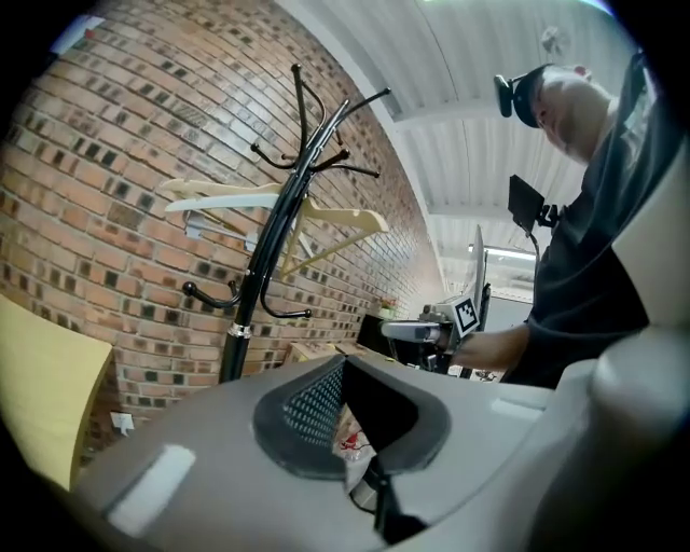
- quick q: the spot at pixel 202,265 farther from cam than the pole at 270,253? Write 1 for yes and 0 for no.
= 1
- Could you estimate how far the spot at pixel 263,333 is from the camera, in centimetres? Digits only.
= 61.9
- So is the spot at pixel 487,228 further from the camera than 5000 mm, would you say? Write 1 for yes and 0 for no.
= 0
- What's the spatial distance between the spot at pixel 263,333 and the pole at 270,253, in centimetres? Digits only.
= 45.9
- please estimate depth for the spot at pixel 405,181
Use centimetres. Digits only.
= 145.9
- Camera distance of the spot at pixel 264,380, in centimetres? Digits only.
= 6.9
